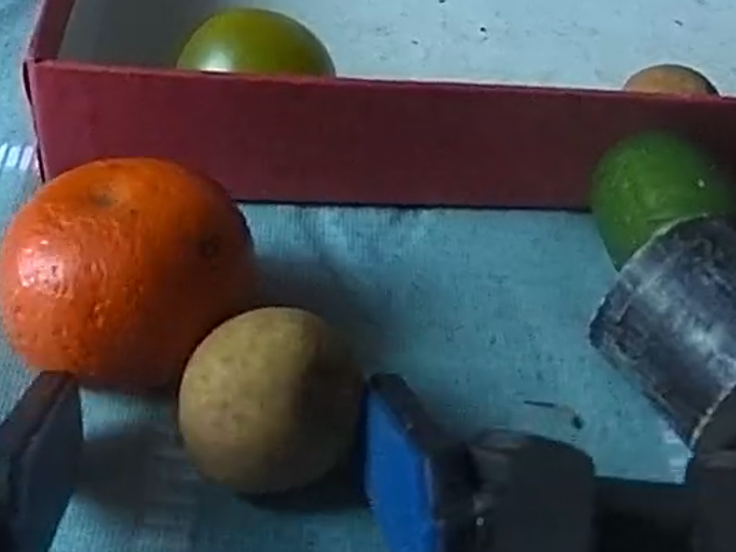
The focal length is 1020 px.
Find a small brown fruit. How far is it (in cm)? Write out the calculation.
Location: (272, 400)
Endpoints: (257, 496), (280, 307)
Size in pixels = √((280 - 257)² + (496 - 307)²) = 190 px
Physical size ≈ 2.9 cm
Depth = focal length · physical size / size in pixels = 1020 · 2.9 / 190 = 15.6 cm
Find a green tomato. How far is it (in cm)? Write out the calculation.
Location: (255, 41)
Endpoints: (188, 37), (324, 46)
Size in pixels = √((324 - 188)² + (46 - 37)²) = 136 px
Physical size ≈ 2.9 cm
Depth = focal length · physical size / size in pixels = 1020 · 2.9 / 136 = 21.8 cm
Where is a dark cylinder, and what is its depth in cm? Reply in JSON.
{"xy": [714, 332], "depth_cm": 15.1}
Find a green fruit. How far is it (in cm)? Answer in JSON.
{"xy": [666, 185], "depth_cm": 18.3}
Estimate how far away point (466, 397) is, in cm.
17.8
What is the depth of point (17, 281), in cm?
16.6
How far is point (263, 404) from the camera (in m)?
0.15
